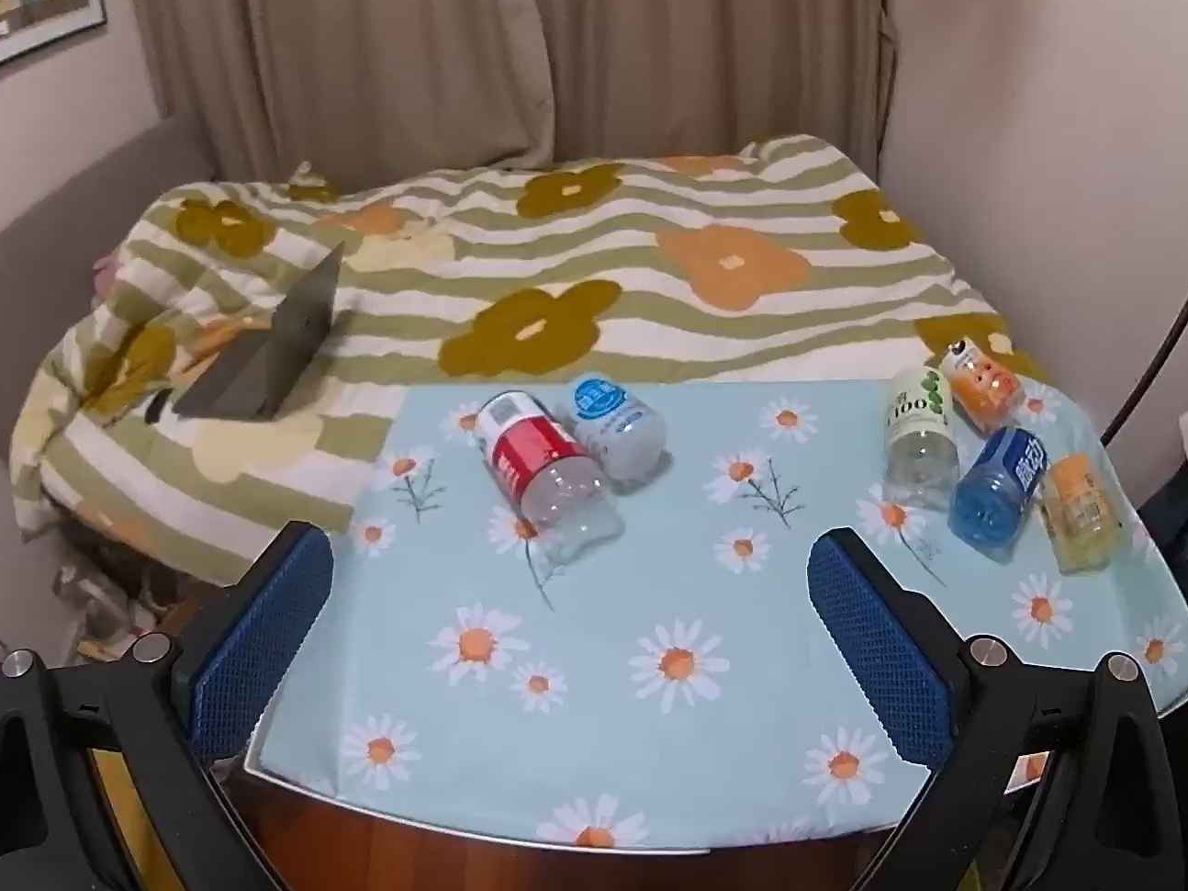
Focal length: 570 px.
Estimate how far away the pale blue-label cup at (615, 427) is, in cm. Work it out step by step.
Actual size ≈ 9.2 cm
Edges: (576, 384), (655, 469)
Size in the image = √((655 - 576)² + (469 - 384)²) = 116 px
Depth = focal length × actual size / size in the image = 570 × 9.2 / 116 = 45.2 cm
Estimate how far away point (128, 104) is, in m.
1.204
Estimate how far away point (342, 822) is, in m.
0.243
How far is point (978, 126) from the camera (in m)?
0.927
